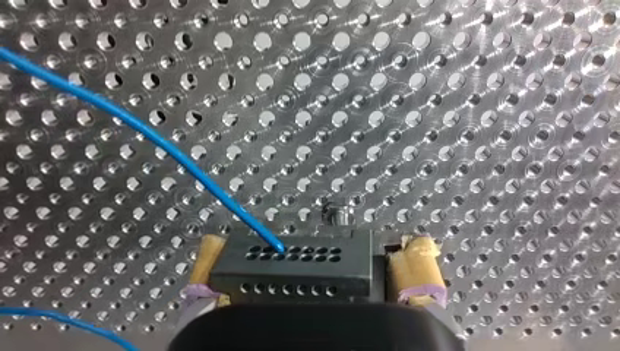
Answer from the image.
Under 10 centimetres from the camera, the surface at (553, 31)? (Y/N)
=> N.
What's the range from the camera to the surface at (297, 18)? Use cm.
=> Approx. 21.8 centimetres.
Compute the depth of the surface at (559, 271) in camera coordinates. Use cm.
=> Approx. 28.0 centimetres.
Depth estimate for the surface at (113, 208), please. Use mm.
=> Approx. 267 millimetres.
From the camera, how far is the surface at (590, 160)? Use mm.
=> Approx. 247 millimetres.
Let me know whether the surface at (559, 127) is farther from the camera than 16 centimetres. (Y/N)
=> Y.
